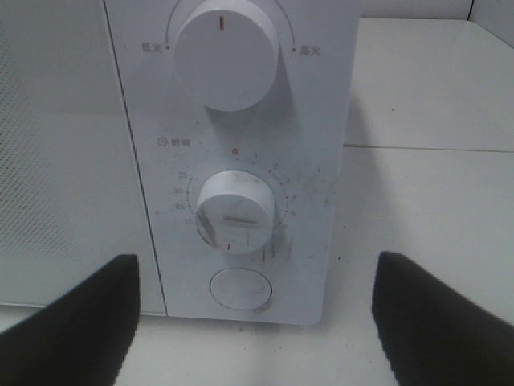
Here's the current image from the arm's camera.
Check whether the end effector's approach axis comes within 2.1 cm of the timer knob at <237, 211>. (yes/no)
Answer: yes
Please estimate how far the round button lies ahead of the gripper tips along its pointing axis. Give it in centimeters.
Answer: 8.9 cm
Are my fingertips within 9.8 cm of the power knob at <226, 52>? (yes/no)
Answer: yes
